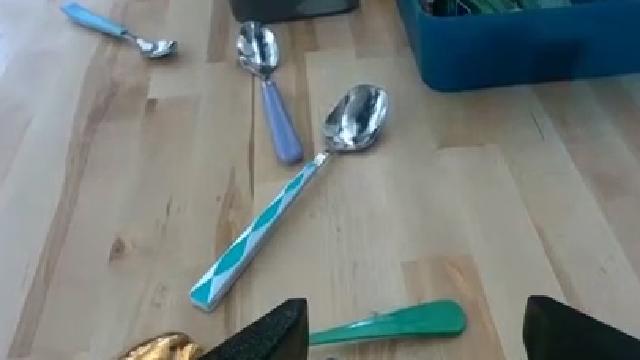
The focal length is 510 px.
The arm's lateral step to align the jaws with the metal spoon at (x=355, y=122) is 2.3 centimetres left.
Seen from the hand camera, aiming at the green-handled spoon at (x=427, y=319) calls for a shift down.
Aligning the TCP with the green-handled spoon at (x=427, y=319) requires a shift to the right.
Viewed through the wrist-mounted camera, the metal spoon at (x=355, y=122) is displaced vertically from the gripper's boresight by 0.3 centimetres up.
